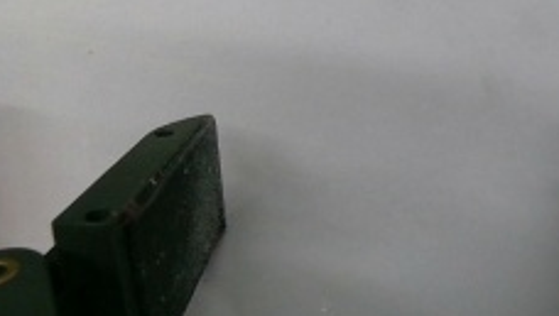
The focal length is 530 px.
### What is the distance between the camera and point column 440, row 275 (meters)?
0.10

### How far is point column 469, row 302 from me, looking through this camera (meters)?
0.09

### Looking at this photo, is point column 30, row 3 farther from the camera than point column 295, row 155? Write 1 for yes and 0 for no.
1

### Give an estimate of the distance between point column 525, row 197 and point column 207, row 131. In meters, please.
0.06

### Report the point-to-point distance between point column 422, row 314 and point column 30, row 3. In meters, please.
0.12

